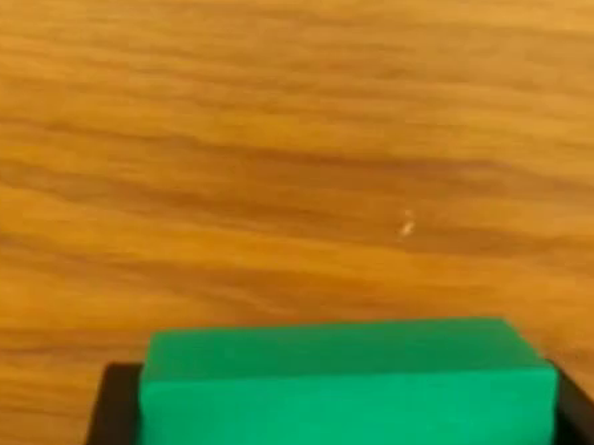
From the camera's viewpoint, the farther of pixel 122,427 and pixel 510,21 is pixel 510,21.
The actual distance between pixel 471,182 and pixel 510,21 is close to three centimetres.
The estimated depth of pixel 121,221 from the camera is twenty-two centimetres.
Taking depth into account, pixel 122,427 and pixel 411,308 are eleven centimetres apart.
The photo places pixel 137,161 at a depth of twenty-two centimetres.
